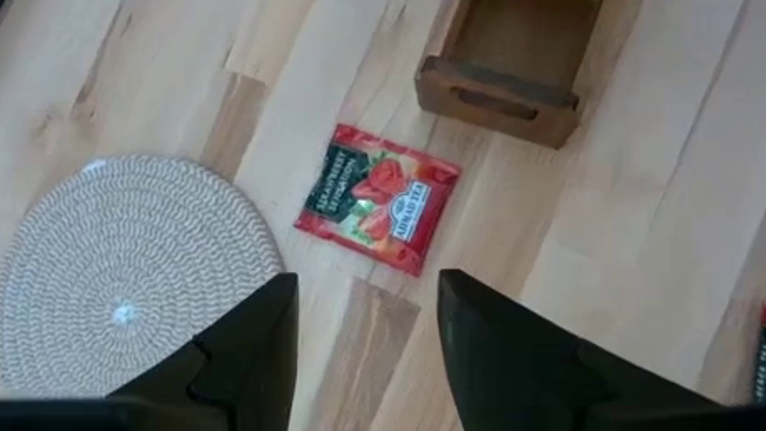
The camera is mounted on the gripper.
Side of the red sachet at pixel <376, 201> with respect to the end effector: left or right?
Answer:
right
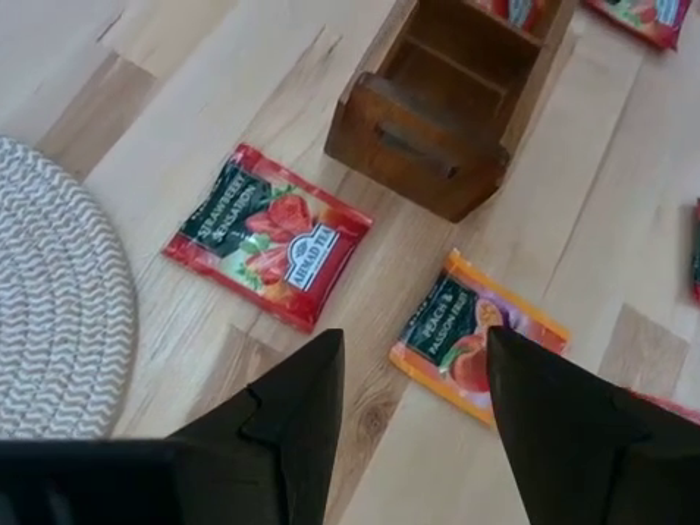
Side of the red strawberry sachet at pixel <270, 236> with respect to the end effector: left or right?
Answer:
left
